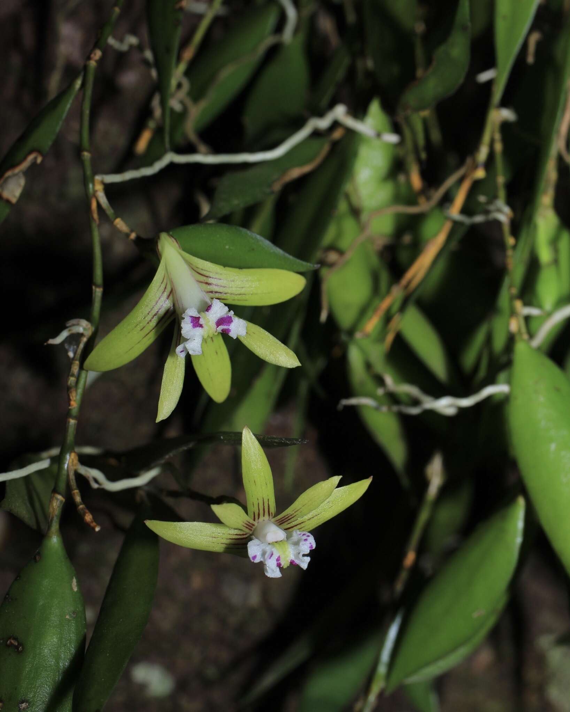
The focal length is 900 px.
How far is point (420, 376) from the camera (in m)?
0.249
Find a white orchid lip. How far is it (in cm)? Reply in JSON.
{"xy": [208, 327], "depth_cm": 16.9}
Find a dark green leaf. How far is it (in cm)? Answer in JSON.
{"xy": [460, 601], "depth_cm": 21.5}
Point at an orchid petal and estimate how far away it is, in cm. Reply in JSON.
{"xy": [244, 283], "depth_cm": 17.1}
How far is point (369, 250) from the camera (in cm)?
24.2
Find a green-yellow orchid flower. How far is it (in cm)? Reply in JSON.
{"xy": [261, 517], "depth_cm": 17.3}
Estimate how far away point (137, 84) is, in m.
0.273
